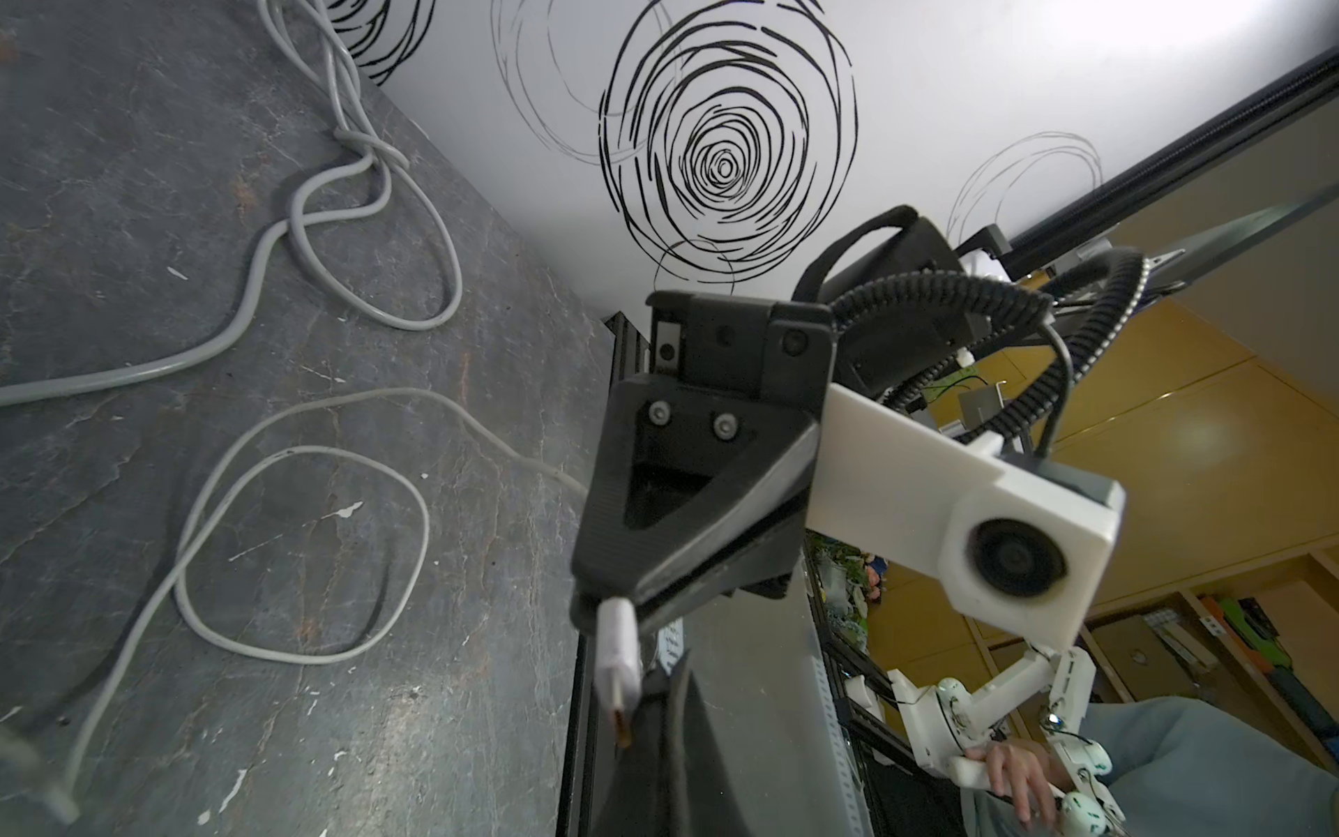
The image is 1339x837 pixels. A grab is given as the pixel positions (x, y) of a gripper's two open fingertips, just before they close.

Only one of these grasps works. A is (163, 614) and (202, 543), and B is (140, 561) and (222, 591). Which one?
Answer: B

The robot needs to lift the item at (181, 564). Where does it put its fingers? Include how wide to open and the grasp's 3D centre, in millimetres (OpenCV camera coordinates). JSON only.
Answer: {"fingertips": [[135, 561], [227, 591]], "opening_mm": 33, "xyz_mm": [-207, 62, 200]}

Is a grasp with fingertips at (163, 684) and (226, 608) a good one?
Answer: Yes

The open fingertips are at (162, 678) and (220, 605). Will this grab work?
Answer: Yes

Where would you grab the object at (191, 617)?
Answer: [[176, 688], [228, 610]]

